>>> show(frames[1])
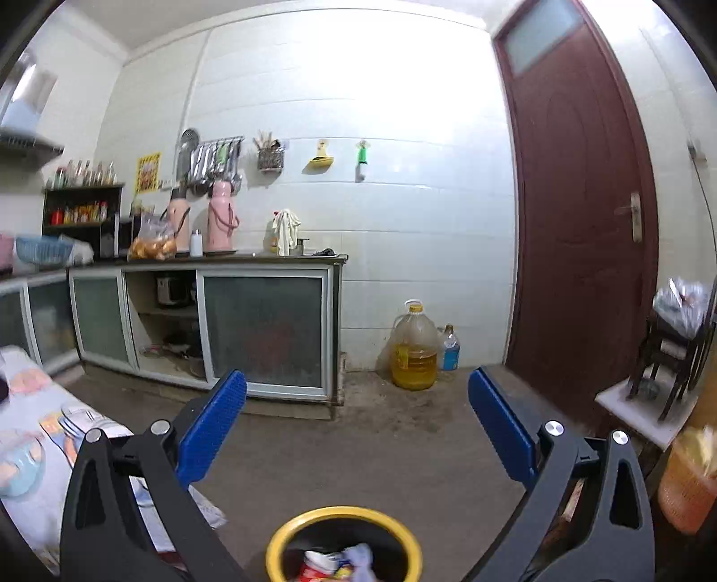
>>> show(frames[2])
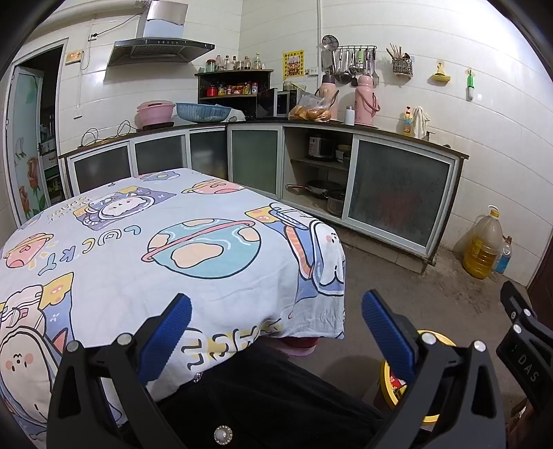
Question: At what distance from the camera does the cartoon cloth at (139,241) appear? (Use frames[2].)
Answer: The cartoon cloth at (139,241) sits about 0.30 metres away.

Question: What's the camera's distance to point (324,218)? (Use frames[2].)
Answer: Approximately 1.40 metres.

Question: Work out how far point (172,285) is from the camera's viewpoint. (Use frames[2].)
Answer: It's about 0.22 metres away.

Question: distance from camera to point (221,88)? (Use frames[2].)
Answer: Point (221,88) sits about 1.88 metres away.

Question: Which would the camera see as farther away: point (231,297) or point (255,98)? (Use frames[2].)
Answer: Farther: point (255,98)

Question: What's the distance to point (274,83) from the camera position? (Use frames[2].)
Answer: Its depth is about 1.82 metres.

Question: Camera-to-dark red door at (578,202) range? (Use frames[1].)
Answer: It's 1.01 metres away.

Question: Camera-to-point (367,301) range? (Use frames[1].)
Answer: Around 1.69 metres.

